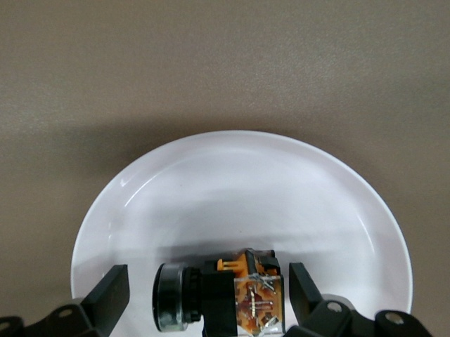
<question>Which way, up or down in the wrist camera picture, should the jaws move so they point straight at the plate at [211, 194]?</question>
<answer>Up, as the camera sees it.</answer>
<question>What depth would a depth sensor at the camera report for the plate? Round it.</question>
<answer>It's about 16 cm away.</answer>
